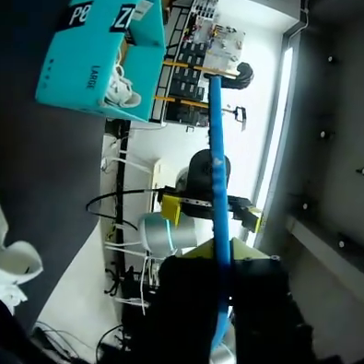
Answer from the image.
Need depth of the point at (329,29) from the camera. (in feet)
Answer: 6.5 feet
Determine whether the point at (268,141) is located at a distance greater than 7.7 feet from the camera. Yes or no?
Answer: yes
Which of the point at (127,215) and the shoebox near (104,41) is the camera farther from?
Answer: the point at (127,215)
